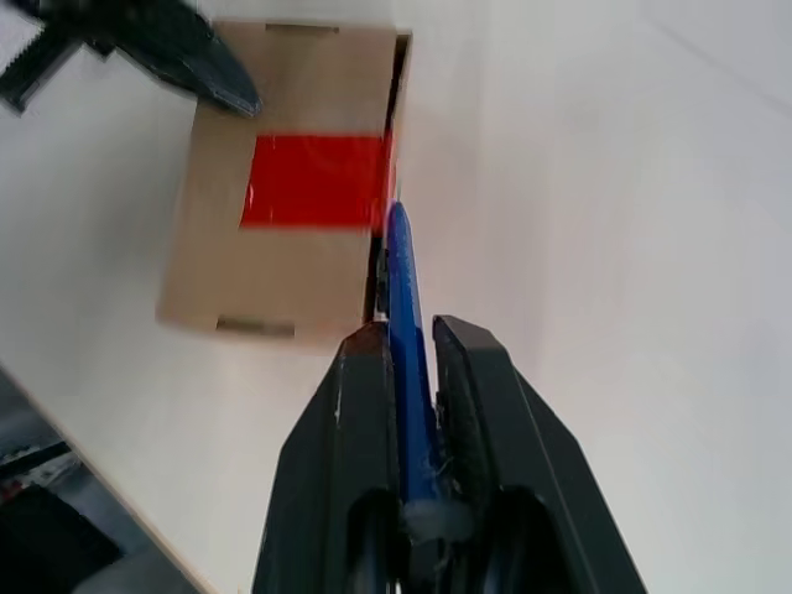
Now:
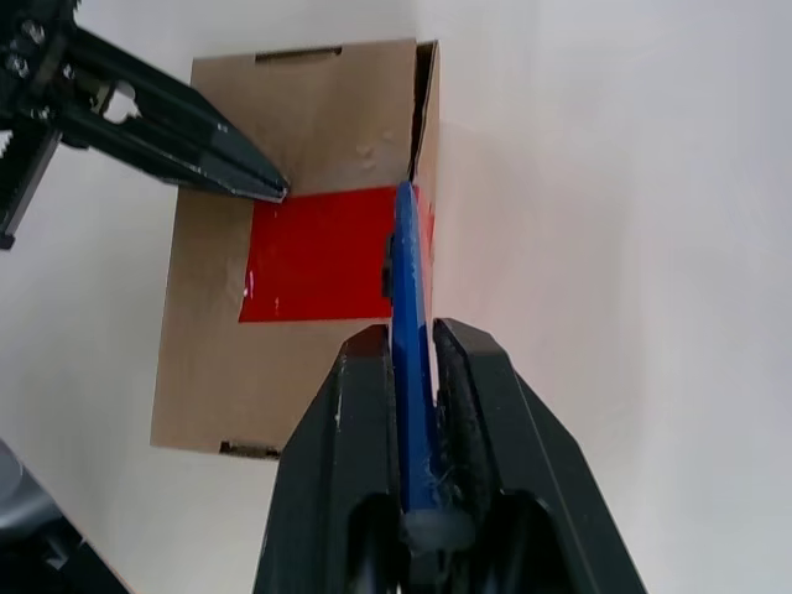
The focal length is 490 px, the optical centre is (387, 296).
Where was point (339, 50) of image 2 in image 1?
[337, 29]
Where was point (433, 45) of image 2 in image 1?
[409, 36]
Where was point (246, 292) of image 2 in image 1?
[247, 203]
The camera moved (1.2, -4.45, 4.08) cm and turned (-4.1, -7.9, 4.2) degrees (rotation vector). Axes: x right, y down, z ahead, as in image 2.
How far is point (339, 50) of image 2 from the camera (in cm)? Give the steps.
Same point in image 1: (337, 29)
Lens distortion: small
With the camera's turn undone = (337, 29) rotated by (4.1, 7.9, -4.2) degrees = (383, -14)
Parallax in y = -14 - 50 = -64 px
Pixels from centre = -14 - 296 = -310 px
Depth = (focal length * move down - pixels from centre * move ahead) / parallax = (490 * (-4.45) - (-310) * 4.08) / (-64) = (-2180.5 - (-1264.8)) / (-64) = -915.7 / (-64) = 14.3 cm
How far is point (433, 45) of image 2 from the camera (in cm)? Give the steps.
Same point in image 1: (409, 36)
Lens distortion: small
With the camera's turn undone = (409, 36) rotated by (4.1, 7.9, -4.2) degrees = (458, -18)
Parallax in y = -18 - 45 = -63 px
Pixels from centre = -18 - 296 = -314 px
Depth = (focal length * move down - pixels from centre * move ahead) / parallax = (490 * (-4.45) - (-314) * 4.08) / (-63) = (-2180.5 - (-1281.12)) / (-63) = -899.38 / (-63) = 14.3 cm
